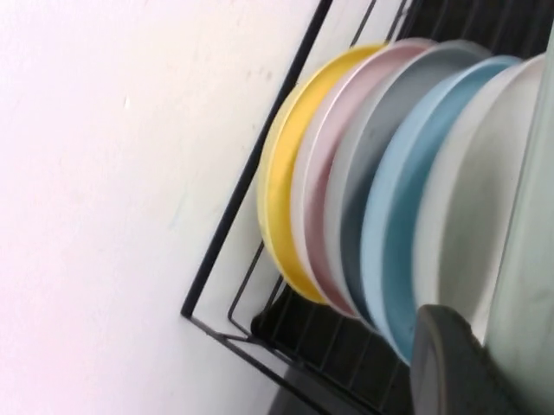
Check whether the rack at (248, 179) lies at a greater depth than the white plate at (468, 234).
yes
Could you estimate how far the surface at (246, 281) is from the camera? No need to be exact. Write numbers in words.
fifty centimetres
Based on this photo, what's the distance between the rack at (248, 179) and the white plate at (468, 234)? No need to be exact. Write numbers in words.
twenty-four centimetres
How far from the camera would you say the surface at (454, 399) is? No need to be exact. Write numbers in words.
eight centimetres
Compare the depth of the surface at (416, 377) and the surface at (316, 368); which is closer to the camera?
the surface at (416, 377)
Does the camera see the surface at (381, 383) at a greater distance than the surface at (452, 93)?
yes
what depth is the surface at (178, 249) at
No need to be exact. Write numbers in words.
forty-three centimetres
